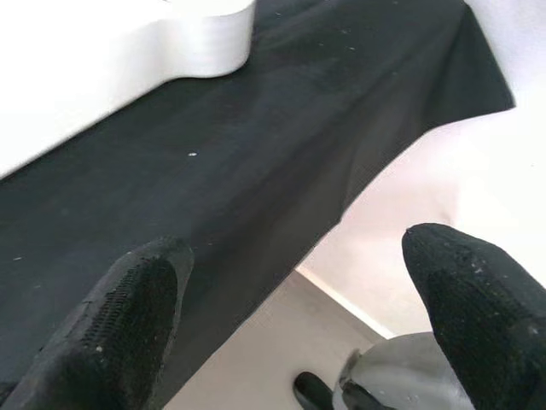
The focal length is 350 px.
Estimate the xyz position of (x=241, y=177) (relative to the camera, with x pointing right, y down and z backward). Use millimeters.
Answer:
(-16, -14, -167)

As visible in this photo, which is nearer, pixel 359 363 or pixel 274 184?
pixel 274 184

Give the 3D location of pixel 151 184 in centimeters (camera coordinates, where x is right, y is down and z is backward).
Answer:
(-5.7, -1.1, -15.9)

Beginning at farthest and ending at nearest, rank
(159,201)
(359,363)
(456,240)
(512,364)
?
(359,363) > (159,201) > (456,240) > (512,364)

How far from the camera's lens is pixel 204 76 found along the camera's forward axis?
21.6 cm

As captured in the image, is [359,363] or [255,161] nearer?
[255,161]

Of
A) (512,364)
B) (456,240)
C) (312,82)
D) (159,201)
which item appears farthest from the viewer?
(312,82)

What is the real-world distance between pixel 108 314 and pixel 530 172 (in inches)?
17.80

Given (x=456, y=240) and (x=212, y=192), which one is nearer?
(x=456, y=240)

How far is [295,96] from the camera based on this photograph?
0.655 ft

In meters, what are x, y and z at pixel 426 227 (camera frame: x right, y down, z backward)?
(0.042, 0.006, -0.095)

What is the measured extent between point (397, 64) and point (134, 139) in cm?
19.1

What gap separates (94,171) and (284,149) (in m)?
0.094

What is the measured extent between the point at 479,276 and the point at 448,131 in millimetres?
387

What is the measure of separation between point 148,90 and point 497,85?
323mm

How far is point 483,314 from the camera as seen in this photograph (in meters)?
0.067

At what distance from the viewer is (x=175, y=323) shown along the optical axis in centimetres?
9.1

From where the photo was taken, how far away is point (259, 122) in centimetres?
18.4

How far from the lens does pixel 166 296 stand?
84mm

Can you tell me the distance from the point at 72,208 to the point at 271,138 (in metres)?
0.099

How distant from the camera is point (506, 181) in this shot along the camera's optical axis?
0.404 m

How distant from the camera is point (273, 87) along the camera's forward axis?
0.666 feet

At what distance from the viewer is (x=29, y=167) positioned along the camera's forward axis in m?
0.161
